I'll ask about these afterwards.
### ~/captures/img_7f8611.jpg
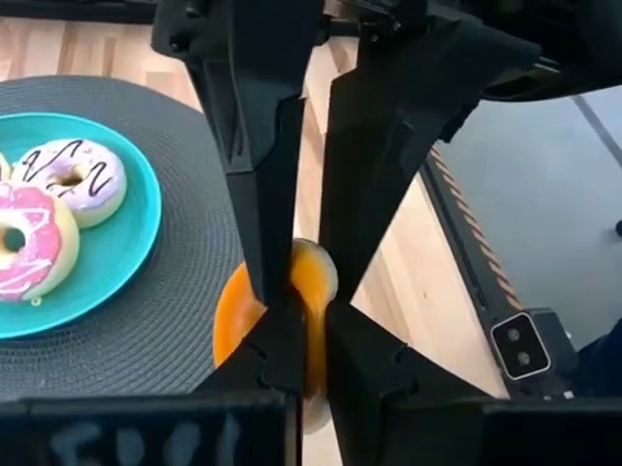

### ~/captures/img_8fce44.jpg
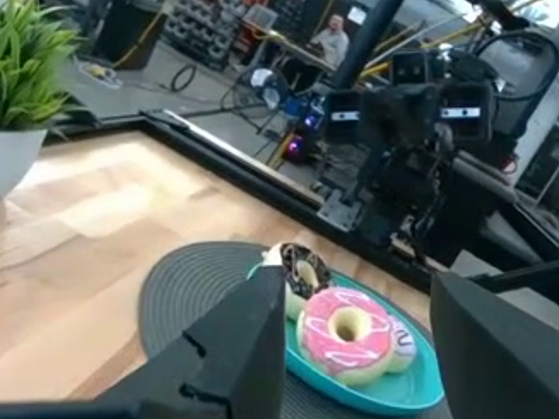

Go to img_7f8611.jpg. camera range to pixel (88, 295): 31.5 cm.
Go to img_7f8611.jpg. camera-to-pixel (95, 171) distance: 33.5 cm.
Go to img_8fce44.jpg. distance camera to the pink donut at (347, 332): 49.0 cm.
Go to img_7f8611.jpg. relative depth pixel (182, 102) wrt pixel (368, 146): 35.7 cm.
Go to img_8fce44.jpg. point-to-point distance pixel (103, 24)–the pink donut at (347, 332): 419.1 cm.
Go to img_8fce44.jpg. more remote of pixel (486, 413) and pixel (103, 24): Pixel (103, 24).
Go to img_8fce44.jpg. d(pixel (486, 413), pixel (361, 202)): 74.0 cm.
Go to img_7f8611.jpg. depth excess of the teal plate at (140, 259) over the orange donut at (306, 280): 21.1 cm.
